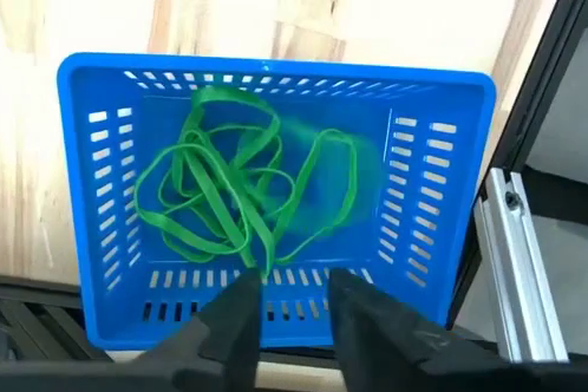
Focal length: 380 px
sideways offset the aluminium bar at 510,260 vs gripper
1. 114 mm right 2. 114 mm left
1. 114 mm right
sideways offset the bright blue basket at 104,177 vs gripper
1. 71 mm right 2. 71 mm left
2. 71 mm left
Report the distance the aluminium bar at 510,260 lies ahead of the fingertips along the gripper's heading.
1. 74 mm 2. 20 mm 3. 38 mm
1. 74 mm
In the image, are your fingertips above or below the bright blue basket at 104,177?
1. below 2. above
1. below
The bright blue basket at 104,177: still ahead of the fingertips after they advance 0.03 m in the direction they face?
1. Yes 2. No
1. Yes
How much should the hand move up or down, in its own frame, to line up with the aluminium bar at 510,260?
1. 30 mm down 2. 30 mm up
1. 30 mm down
